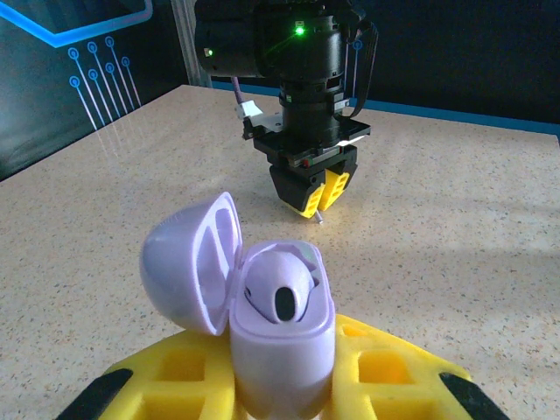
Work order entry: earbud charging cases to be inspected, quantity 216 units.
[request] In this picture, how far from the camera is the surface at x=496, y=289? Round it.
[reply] 30 cm
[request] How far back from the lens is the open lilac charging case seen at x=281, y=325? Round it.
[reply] 6 cm
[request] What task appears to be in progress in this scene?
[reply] Robotic handling of an earbud case
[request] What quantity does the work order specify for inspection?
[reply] The work order specifies 216 units.
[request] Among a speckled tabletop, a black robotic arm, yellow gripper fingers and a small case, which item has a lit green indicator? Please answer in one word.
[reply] Arm
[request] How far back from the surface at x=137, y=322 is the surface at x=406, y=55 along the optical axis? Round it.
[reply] 28 cm
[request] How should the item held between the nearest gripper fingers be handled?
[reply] Grip gently and keep it upright
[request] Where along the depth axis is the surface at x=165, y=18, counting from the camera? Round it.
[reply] 69 cm
